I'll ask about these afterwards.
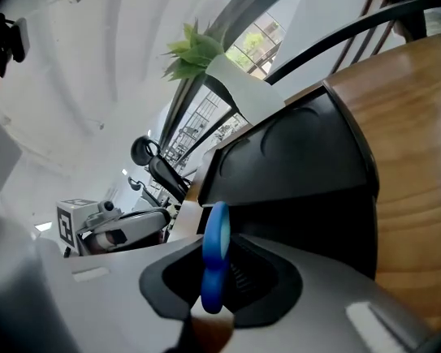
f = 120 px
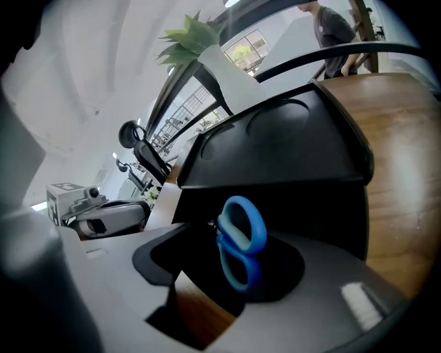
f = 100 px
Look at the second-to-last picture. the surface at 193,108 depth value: 6055 mm
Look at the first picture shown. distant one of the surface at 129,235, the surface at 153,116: The surface at 153,116
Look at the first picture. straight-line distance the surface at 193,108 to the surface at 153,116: 2203 mm
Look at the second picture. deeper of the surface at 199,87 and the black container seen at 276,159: The surface at 199,87
